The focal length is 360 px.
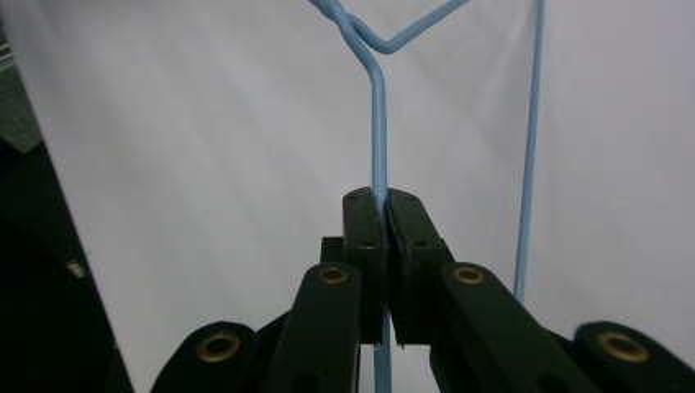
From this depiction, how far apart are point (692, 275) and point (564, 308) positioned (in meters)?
0.067

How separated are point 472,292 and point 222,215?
0.543ft

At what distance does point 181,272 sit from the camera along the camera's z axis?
0.192 meters

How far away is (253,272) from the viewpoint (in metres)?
0.190

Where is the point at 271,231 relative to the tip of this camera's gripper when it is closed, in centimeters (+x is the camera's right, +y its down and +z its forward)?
(-5.1, 1.3, 8.5)

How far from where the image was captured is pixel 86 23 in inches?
10.06

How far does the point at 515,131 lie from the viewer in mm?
209

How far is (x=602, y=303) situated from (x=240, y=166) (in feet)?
0.677

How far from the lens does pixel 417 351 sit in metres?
0.173

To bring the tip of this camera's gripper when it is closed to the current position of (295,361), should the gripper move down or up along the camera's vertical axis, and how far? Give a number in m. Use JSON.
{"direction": "down", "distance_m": 0.017}

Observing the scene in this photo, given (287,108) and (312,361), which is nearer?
(312,361)

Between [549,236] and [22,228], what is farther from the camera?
[22,228]

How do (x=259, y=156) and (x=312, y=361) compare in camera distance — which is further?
(x=259, y=156)

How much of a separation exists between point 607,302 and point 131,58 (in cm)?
32.1

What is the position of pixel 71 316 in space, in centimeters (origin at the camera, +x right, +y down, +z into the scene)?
(-22.1, 9.7, 28.4)

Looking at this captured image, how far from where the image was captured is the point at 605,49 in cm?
22.4

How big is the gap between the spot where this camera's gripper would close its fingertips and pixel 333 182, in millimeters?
95

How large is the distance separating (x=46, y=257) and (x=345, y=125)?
0.295 m

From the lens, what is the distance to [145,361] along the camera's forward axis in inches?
7.01

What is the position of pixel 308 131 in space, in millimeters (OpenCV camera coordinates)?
(-23, -39, 217)

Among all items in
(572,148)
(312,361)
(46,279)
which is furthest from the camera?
(46,279)

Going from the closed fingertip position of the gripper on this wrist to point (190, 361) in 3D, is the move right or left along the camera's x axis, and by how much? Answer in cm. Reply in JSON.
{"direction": "left", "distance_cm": 3.2}

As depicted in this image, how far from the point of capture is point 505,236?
7.45 inches

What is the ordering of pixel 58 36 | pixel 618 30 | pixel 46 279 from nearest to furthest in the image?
pixel 618 30 < pixel 58 36 < pixel 46 279

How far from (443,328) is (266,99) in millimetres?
192

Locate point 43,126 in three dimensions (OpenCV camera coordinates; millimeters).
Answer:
(-196, -45, 229)

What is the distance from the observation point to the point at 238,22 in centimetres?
24.8
